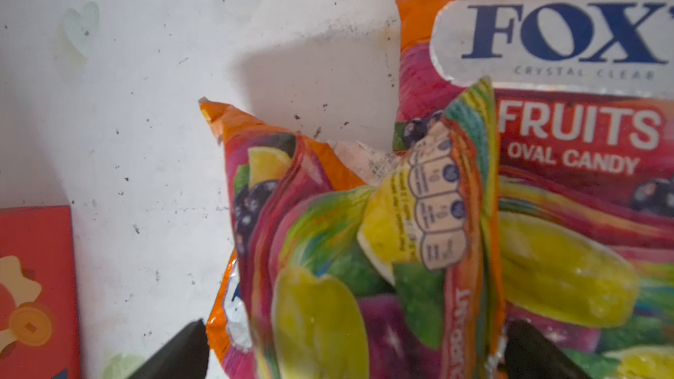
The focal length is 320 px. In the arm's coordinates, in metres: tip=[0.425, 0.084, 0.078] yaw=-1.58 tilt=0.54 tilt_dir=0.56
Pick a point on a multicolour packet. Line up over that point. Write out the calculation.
Multicolour packet: pixel (652, 88)
Where the gripper would land: (353, 340)
Error right in the picture ≈ 0.084 m
Error up in the picture ≈ 0.070 m
Picture right, in the arm's axes = (cos(yaw), sin(yaw)) = (cos(-1.58), sin(-1.58)) = (-0.009, -1.000)
Picture up, in the arm's axes = (-sin(yaw), cos(yaw)) = (1.000, -0.009)
Move = error right * picture right + error up * picture up = 0.084 * (-0.009, -1.000) + 0.070 * (1.000, -0.009) = (0.069, -0.085) m
Goal = tip + move = (0.425, 0.084) + (0.069, -0.085) = (0.494, -0.001) m
Distance to move = sqrt(0.069^2 + (-0.085)^2) = 0.109 m
Lined up already (within 0.02 m)? 0.109 >= 0.02, so no
